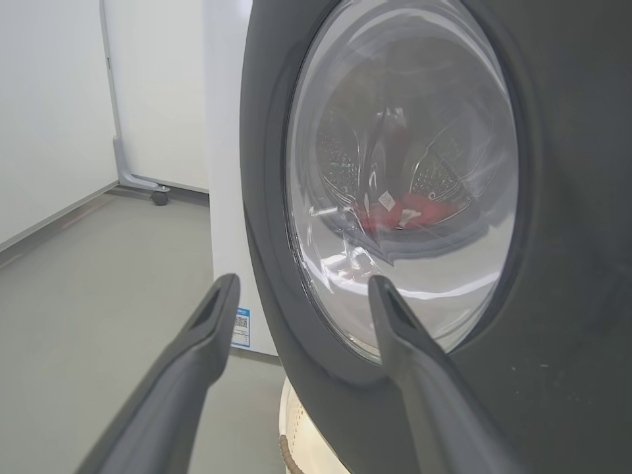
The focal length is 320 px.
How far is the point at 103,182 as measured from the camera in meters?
1.06

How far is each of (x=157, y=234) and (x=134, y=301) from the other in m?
0.29

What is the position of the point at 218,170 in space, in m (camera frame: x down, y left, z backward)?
(-0.095, 0.143, -0.467)

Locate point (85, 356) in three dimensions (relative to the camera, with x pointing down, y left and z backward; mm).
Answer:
(223, 428, -584)

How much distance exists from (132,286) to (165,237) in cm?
21.9

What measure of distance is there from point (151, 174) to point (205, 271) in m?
0.50

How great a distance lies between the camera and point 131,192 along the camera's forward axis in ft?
3.74

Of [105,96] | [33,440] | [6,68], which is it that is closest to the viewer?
[33,440]

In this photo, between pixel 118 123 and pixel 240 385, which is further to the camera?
pixel 118 123

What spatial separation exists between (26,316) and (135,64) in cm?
75.2

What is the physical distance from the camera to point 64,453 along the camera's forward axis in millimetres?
444

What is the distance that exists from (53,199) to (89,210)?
121 mm

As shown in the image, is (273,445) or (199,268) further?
(199,268)

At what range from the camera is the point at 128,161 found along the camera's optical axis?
43.34 inches

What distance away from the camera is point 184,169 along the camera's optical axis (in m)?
1.08

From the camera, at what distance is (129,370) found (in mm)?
574

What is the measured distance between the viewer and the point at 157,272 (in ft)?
2.68

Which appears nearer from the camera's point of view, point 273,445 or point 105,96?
point 273,445

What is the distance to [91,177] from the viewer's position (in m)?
1.01

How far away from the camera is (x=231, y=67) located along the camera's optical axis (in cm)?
38.5

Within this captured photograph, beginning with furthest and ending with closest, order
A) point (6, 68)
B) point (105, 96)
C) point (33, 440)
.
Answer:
1. point (105, 96)
2. point (6, 68)
3. point (33, 440)

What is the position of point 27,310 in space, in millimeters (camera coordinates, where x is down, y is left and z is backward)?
(156, 610, -653)

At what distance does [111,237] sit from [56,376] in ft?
1.53
